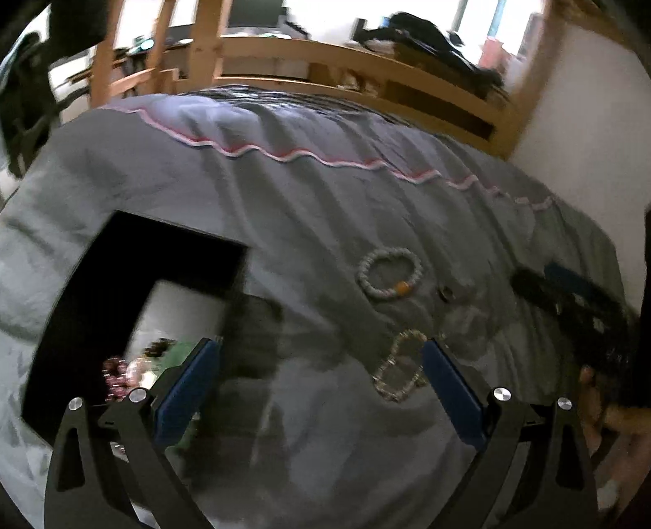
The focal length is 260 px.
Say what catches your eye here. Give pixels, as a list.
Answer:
- green bangle (175,353)

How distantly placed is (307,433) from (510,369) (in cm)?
22.6

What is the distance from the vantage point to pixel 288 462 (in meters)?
0.132

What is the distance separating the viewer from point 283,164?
314 mm

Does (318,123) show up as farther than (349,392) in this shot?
Yes

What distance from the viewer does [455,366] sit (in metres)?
0.081

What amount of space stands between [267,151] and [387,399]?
0.328 metres

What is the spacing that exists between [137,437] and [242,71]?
6.798 ft

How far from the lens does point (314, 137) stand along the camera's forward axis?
15.17 inches

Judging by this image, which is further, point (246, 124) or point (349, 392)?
point (246, 124)

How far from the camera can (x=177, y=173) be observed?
0.249 metres

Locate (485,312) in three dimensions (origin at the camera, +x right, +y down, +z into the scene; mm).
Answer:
(187, 55, 254)

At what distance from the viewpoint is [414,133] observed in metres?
0.494

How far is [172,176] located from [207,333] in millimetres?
185

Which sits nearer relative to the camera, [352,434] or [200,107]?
[352,434]

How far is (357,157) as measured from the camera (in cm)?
36.8

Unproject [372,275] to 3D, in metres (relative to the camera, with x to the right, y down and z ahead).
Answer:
(0.045, 0.010, 0.243)

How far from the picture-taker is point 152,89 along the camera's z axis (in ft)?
1.669
